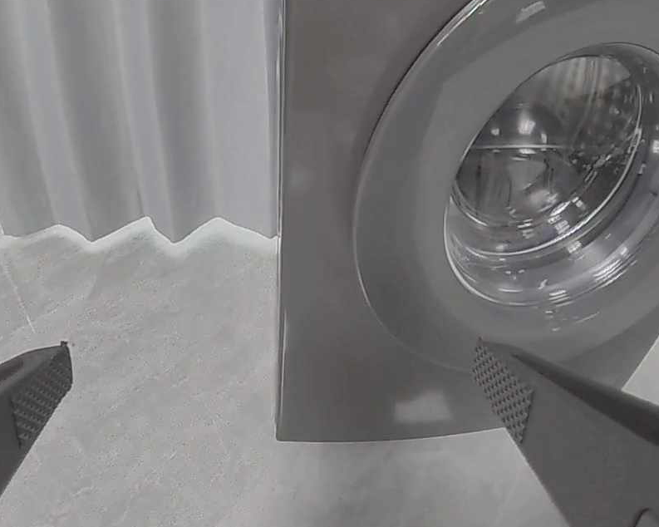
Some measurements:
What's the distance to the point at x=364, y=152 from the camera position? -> 14.1 in, roughly.
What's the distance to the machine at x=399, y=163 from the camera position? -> 13.5 in, roughly.
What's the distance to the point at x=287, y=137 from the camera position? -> 13.5 in, roughly.
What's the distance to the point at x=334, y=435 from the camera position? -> 26.3 in, roughly.
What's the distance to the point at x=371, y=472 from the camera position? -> 26.3 in, roughly.
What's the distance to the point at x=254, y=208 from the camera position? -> 40.0 in, roughly.
